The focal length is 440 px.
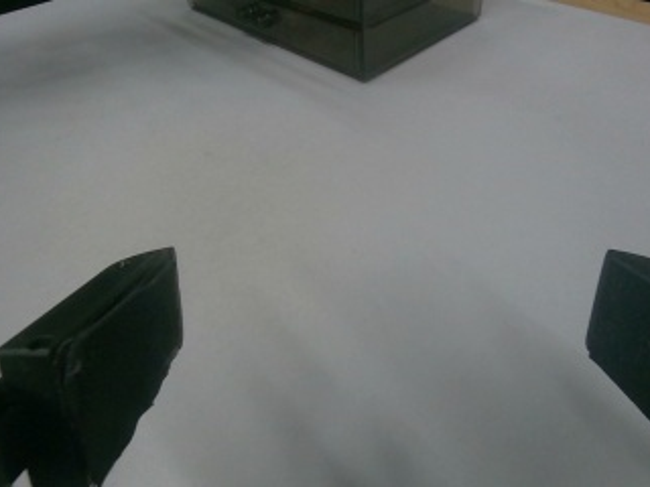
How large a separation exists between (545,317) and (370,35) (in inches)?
7.93

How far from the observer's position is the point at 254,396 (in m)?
0.156

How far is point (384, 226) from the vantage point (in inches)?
8.07

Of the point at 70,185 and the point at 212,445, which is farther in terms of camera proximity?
the point at 70,185

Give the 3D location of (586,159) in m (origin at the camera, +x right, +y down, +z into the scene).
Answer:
(0.135, -0.044, 0.222)

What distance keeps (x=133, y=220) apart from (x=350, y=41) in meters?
0.174

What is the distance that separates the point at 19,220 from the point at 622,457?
28.3cm

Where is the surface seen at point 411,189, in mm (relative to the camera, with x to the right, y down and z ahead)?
(43, -27, 220)

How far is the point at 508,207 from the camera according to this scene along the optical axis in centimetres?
20.5

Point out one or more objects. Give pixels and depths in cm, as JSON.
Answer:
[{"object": "box", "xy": [356, 31], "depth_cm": 27.4}]

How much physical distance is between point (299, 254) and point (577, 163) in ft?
0.491

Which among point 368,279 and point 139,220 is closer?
point 368,279

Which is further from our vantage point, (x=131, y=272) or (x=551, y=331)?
(x=551, y=331)

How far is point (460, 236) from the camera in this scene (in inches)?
7.73

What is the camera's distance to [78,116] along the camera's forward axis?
304 mm

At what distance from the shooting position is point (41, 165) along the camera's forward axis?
268mm

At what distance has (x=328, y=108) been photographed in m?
0.279

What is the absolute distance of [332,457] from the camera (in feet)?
0.458
